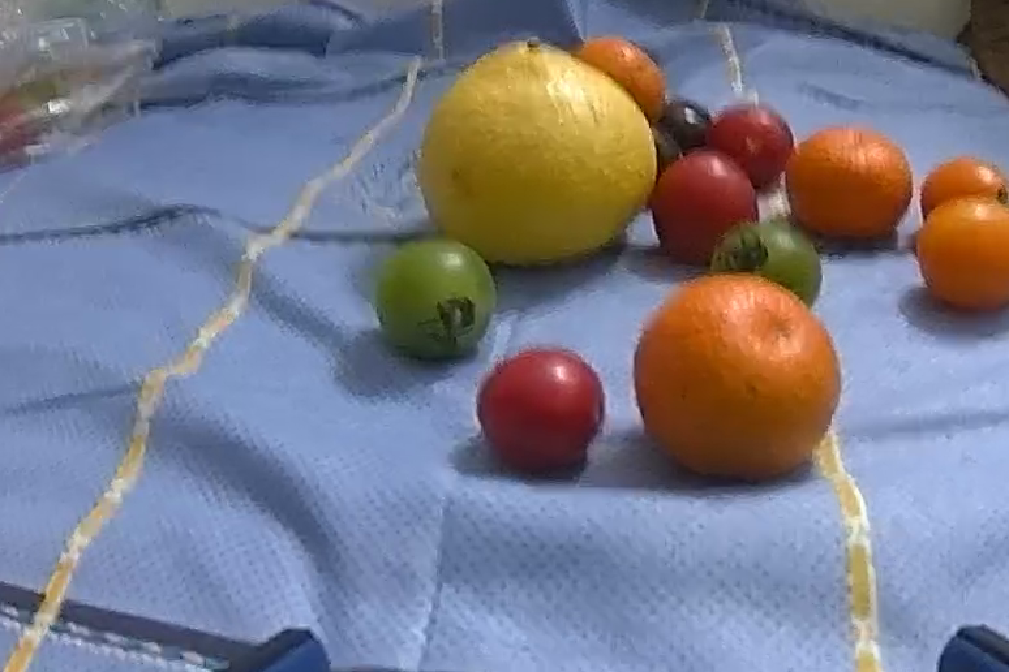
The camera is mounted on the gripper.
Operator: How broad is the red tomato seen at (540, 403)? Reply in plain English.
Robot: Approximately 1.0 inches.
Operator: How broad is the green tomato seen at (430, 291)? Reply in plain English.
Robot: Approximately 1.1 inches.
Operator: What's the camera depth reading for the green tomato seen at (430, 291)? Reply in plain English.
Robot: It's roughly 8.8 inches from the lens.
